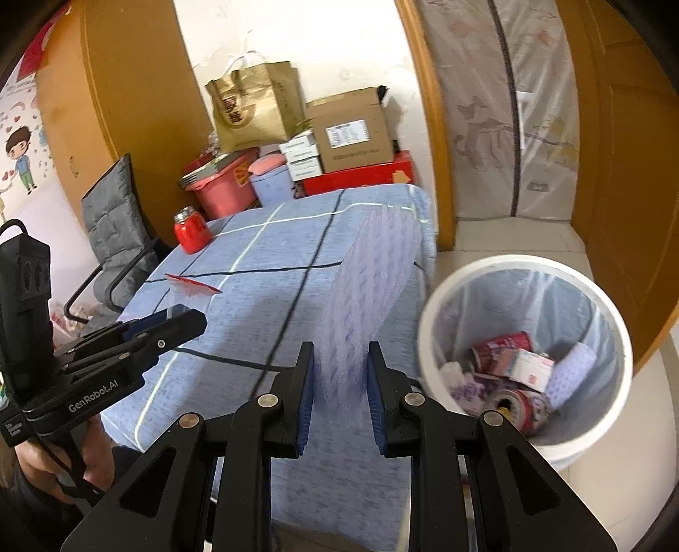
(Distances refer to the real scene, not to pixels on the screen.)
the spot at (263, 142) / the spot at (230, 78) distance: 277mm.
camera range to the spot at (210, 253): 519mm.
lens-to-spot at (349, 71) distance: 728mm.
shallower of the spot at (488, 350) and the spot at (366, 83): The spot at (488, 350).
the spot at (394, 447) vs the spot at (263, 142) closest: The spot at (394, 447).
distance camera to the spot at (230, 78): 589mm.
